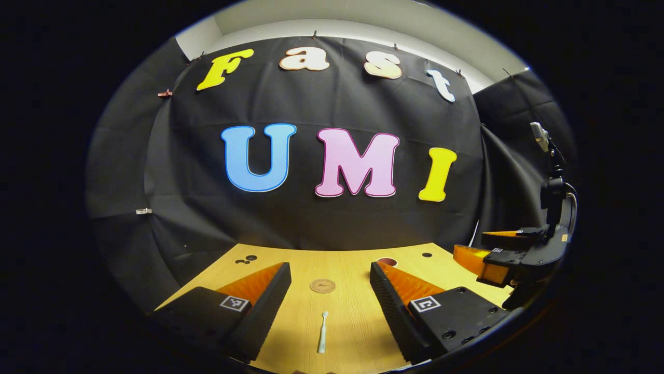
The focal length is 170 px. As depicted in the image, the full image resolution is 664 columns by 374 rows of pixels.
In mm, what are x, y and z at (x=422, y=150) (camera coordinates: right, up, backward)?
(421, 214, -674)

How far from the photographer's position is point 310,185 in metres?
0.67

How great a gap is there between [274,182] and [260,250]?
38.7 cm

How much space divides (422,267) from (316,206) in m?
0.53

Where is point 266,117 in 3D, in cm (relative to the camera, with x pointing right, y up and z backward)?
(-27.8, 35.6, -60.8)

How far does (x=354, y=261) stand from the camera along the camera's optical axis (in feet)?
2.15

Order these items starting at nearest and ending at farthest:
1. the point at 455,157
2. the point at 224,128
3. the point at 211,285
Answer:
the point at 211,285, the point at 224,128, the point at 455,157

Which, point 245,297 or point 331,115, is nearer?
point 245,297

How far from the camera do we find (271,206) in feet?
2.22

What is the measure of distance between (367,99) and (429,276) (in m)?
0.86

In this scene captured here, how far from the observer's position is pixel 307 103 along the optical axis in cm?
61.7

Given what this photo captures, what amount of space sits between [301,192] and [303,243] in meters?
0.28

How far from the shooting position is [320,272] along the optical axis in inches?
22.14

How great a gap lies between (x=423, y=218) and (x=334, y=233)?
1.450ft

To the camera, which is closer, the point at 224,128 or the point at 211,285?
the point at 211,285

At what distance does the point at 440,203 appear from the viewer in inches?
28.28

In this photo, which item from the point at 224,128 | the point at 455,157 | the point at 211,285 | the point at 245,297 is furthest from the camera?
the point at 455,157

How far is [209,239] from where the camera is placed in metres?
0.62

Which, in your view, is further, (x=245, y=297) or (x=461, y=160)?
(x=461, y=160)

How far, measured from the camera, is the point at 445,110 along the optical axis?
650 millimetres

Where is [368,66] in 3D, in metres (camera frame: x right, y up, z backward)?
(0.181, 0.712, -0.600)

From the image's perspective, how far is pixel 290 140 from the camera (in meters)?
0.63

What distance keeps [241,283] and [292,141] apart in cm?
62.3
